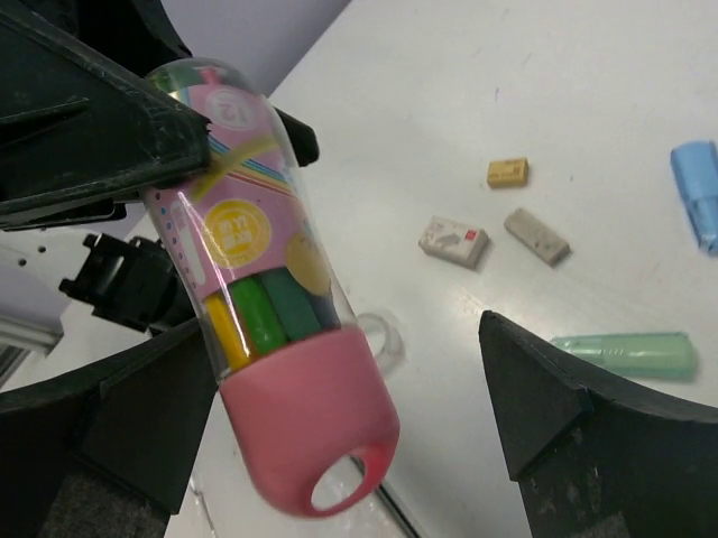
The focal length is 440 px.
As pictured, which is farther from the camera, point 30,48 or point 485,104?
point 485,104

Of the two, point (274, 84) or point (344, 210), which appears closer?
point (344, 210)

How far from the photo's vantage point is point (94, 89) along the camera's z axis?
0.108m

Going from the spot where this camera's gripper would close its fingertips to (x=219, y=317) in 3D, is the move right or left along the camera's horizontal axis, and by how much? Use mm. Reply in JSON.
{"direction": "left", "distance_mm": 31}

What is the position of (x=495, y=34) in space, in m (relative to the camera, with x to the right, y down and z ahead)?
(0.140, -0.257, 0.484)

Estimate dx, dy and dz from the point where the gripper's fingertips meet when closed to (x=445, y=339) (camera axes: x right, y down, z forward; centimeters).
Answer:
(6.8, 4.0, 20.7)

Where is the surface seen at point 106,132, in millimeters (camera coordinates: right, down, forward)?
(-66, -33, 109)

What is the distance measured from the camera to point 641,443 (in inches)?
2.42

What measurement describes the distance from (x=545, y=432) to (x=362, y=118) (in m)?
0.498

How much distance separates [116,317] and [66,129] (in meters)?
0.352

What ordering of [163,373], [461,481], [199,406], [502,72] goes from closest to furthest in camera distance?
[163,373] → [199,406] → [461,481] → [502,72]

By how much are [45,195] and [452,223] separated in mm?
312

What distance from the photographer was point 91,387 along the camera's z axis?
0.272 feet

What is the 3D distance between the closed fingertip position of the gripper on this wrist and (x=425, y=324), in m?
0.231

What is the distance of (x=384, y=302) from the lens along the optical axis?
1.328 ft

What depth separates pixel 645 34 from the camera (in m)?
0.383

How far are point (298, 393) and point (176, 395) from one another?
3.6 cm

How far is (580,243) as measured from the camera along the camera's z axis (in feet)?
1.091

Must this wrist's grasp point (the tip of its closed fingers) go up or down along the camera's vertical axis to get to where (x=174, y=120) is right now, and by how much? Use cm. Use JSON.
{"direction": "up", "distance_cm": 5.4}

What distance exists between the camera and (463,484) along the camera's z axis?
0.302 meters

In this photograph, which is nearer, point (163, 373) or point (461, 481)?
point (163, 373)

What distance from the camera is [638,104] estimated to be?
0.357 m

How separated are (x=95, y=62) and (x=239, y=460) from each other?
1.261 ft

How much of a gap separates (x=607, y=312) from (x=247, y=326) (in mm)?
276

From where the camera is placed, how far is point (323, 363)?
10.1 cm

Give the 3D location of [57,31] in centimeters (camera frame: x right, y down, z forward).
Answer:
(-7.8, -5.9, 11.0)

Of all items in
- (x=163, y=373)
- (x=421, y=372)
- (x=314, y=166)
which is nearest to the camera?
(x=163, y=373)
